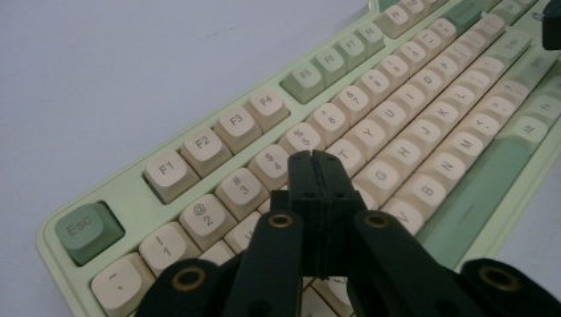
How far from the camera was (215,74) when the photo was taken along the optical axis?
20.6cm

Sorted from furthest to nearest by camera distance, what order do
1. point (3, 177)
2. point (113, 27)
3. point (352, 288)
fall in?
point (113, 27) → point (3, 177) → point (352, 288)

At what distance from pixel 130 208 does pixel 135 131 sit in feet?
0.24

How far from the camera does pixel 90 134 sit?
0.18m

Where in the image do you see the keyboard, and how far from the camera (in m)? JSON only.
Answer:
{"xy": [397, 99], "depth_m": 0.157}

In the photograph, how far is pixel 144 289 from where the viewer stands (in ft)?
0.34

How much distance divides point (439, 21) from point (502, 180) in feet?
0.38

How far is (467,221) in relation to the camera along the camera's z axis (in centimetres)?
12.4

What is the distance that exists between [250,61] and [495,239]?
0.18 m

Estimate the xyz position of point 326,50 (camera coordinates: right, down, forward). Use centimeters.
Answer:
(2.6, -6.1, 16.3)

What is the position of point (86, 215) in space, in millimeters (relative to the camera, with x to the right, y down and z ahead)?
(-75, 22, 110)

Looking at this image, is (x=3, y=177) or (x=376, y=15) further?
(x=376, y=15)

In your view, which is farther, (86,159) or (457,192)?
(86,159)

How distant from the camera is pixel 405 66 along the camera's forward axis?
167mm

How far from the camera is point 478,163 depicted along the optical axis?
144 mm

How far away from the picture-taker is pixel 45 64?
207 millimetres

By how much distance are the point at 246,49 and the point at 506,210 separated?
192mm

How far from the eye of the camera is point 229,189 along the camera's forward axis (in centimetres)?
12.1
